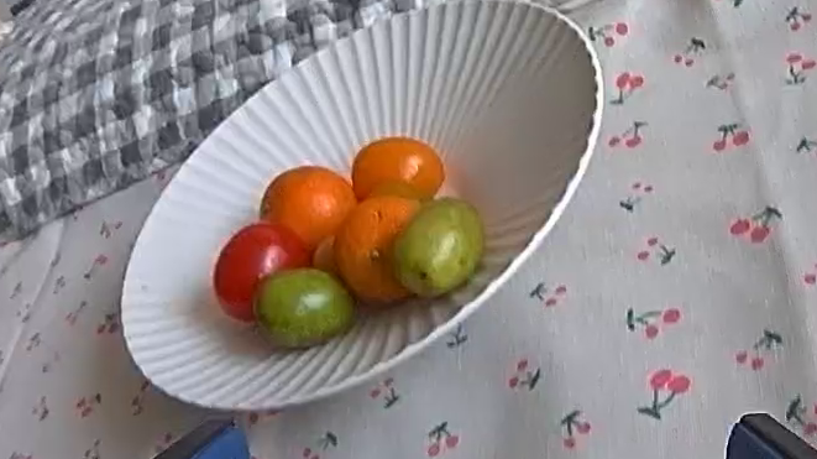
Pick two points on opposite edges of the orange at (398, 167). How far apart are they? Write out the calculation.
Actual size ≈ 3.7 cm
Opposite edges: (353, 167), (444, 168)
Size in pixels = √((444 - 353)² + (168 - 167)²) = 91 px
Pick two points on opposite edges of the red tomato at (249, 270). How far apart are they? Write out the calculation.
Actual size ≈ 3.8 cm
Opposite edges: (219, 301), (290, 230)
Size in pixels = √((290 - 219)² + (301 - 230)²) = 100 px
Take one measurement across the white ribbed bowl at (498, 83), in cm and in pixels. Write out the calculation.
Actual size ≈ 21.0 cm
Opposite edges: (146, 374), (582, 31)
Size in pixels = √((582 - 146)² + (374 - 31)²) = 555 px
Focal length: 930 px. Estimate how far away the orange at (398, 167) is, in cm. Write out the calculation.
Depth = focal length · actual size / size in pixels = 930 · 3.7 / 91 = 37.8 cm
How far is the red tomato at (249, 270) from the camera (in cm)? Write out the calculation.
Depth = focal length · actual size / size in pixels = 930 · 3.8 / 100 = 35.3 cm
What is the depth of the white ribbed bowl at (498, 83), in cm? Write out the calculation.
Depth = focal length · actual size / size in pixels = 930 · 21.0 / 555 = 35.2 cm
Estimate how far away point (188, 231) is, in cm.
39.5
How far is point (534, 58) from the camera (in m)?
0.367
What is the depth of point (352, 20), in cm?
47.0
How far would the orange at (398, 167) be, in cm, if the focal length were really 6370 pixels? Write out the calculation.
Depth = focal length · actual size / size in pixels = 6370 · 3.7 / 91 = 259.0 cm
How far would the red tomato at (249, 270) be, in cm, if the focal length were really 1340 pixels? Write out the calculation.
Depth = focal length · actual size / size in pixels = 1340 · 3.8 / 100 = 50.9 cm
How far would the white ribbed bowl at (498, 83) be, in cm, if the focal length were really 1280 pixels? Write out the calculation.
Depth = focal length · actual size / size in pixels = 1280 · 21.0 / 555 = 48.4 cm
